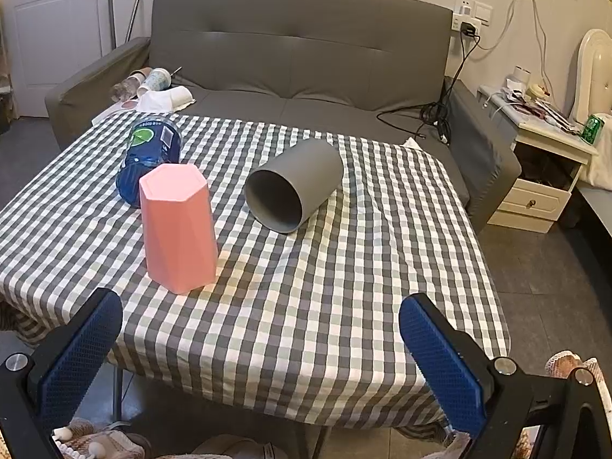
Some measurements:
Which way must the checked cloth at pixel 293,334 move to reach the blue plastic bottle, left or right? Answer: Left.
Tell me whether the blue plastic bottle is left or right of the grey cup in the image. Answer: Left.
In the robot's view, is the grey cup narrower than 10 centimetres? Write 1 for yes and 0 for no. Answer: 1
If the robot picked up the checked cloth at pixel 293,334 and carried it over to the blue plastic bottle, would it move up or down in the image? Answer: Up.
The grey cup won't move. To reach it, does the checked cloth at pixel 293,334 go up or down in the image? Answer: Up.
